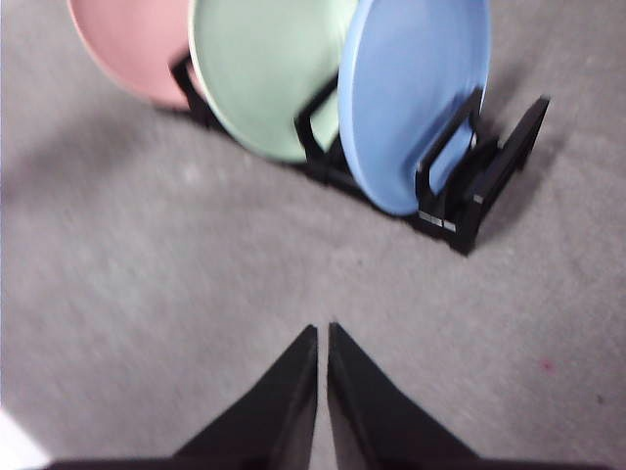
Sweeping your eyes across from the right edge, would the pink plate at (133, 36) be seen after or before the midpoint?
After
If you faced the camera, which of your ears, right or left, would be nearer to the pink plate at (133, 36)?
Right
